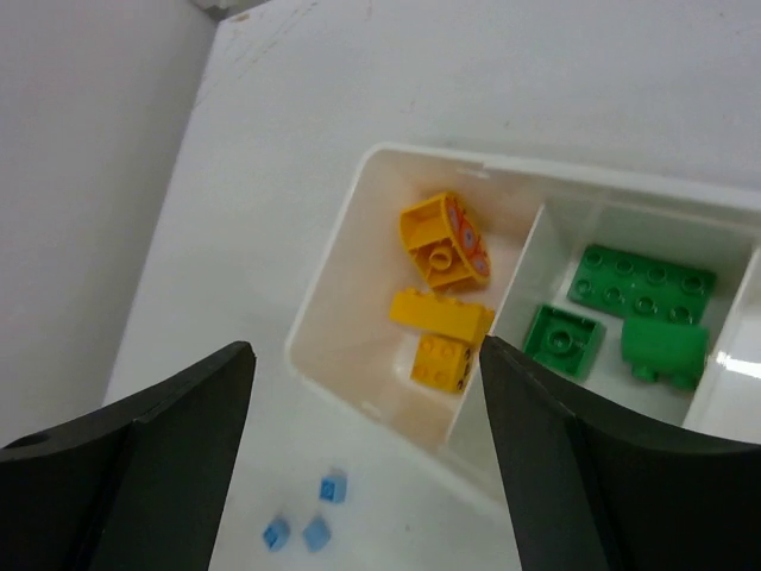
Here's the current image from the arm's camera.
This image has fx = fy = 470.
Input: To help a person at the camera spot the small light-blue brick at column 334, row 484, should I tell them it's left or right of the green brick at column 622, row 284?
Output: left
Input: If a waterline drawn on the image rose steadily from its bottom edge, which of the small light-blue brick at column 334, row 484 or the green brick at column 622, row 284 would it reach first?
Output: the small light-blue brick
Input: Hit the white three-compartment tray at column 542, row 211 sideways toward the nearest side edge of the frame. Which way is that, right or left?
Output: right
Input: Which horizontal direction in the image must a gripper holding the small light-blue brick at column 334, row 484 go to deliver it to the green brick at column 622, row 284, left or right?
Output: right
